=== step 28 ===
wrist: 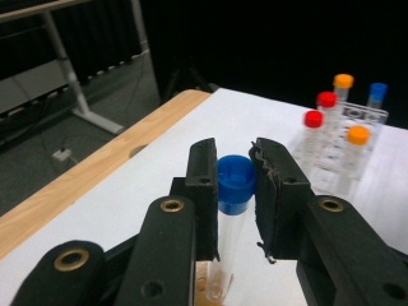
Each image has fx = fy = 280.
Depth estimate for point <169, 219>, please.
6.3 cm.

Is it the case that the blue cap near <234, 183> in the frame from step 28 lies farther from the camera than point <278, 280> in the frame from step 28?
no

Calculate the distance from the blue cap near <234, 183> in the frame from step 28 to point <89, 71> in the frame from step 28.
That's roughly 239.3 cm.

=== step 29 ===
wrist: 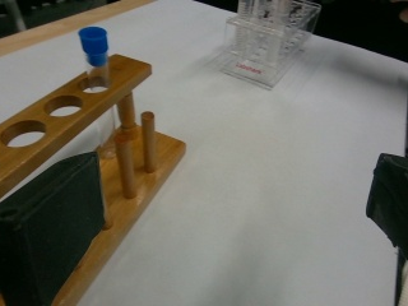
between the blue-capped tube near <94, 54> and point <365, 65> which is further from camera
My answer is point <365, 65>.

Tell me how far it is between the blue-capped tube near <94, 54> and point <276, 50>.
Just about 24.1 cm.

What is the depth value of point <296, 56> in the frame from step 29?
It's roughly 44.8 cm from the lens.

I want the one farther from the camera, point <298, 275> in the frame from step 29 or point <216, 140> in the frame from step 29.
Point <216, 140> in the frame from step 29, by depth.

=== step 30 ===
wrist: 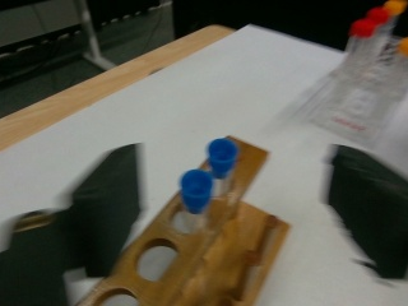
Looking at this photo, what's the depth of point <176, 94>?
Around 40.5 cm.

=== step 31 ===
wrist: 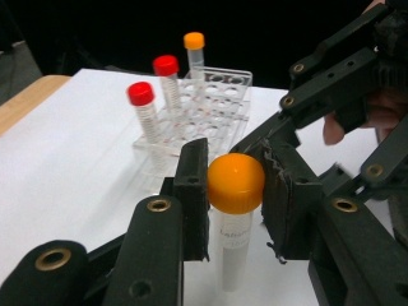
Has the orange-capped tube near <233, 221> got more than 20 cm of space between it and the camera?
no

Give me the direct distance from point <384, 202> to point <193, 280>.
Looks like 20.9 cm.

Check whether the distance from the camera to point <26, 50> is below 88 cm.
no

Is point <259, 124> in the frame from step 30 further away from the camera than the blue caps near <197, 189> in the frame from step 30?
yes

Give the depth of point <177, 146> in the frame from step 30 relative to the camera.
About 32.6 cm from the camera.

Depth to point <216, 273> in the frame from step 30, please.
I'd estimate 20.5 cm.

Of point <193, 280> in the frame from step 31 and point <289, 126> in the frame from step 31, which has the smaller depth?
It looks like point <289, 126> in the frame from step 31 is nearer.

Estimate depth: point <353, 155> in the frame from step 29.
The depth is 28.9 cm.

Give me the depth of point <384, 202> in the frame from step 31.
28.1 cm or so.

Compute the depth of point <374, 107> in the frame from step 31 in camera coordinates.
Estimated at 16.2 cm.

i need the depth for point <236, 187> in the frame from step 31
Depth: 8.4 cm.

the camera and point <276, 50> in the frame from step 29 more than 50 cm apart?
no

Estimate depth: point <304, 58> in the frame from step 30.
I'd say 49.4 cm.

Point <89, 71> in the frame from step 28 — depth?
The camera is 220.1 cm from point <89, 71> in the frame from step 28.

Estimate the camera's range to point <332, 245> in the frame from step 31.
Estimated at 6.0 cm.

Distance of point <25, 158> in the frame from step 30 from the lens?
30.8 cm.

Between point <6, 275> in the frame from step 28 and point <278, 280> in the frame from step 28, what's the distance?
I get 30.7 cm.

